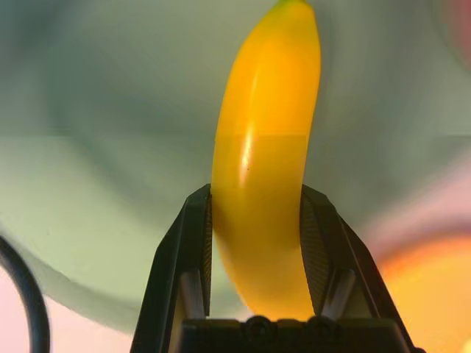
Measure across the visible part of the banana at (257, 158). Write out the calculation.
Real size ≈ 3.5 cm
Edge pixels: (213, 157), (305, 160)
Apparent size = √((305 − 213)² + (160 − 157)²) = 92 px
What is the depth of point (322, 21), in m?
0.129
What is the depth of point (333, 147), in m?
0.153
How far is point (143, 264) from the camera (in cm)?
16.3
